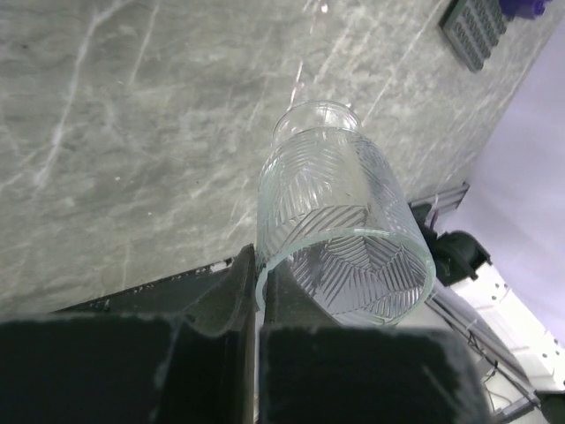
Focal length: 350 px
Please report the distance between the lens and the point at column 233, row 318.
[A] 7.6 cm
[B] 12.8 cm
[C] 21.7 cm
[A] 7.6 cm
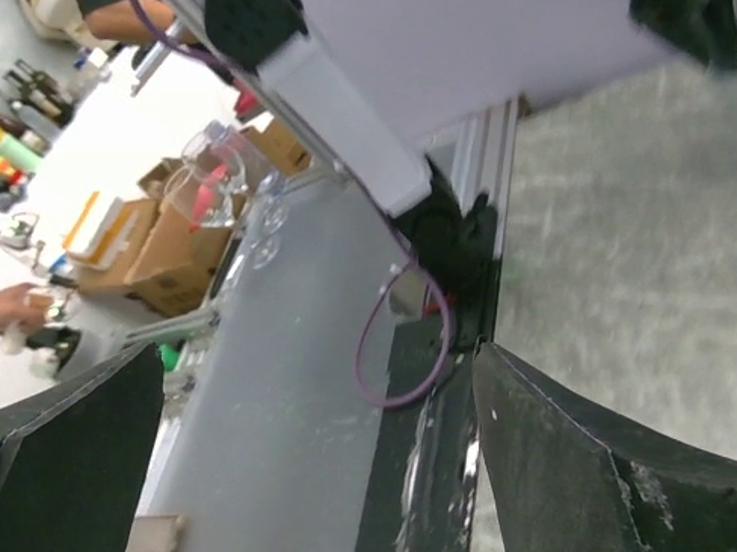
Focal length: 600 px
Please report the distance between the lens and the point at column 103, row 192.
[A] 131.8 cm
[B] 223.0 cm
[B] 223.0 cm
